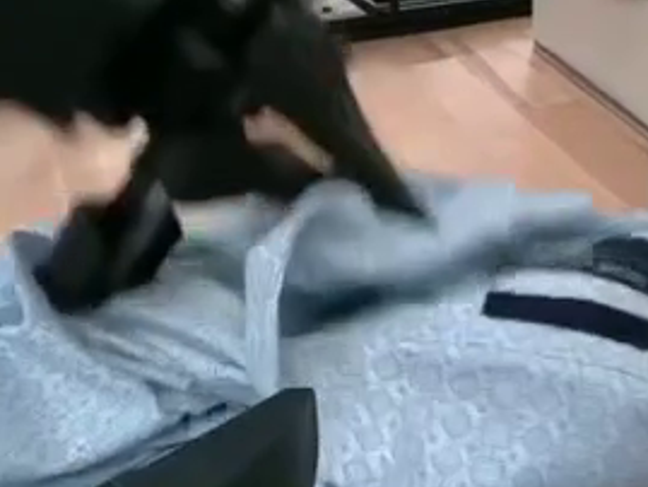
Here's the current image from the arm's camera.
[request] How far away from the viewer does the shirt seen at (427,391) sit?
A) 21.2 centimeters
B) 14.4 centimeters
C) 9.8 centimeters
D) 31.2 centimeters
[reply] A
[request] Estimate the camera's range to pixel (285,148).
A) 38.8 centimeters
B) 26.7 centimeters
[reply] B
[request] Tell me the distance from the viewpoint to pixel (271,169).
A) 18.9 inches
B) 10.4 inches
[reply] B
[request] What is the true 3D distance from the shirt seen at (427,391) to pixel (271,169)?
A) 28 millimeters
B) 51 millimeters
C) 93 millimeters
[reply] C
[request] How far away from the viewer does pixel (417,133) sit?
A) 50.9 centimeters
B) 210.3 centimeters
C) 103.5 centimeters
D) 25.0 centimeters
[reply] A
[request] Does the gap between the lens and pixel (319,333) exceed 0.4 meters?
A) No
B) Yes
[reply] A
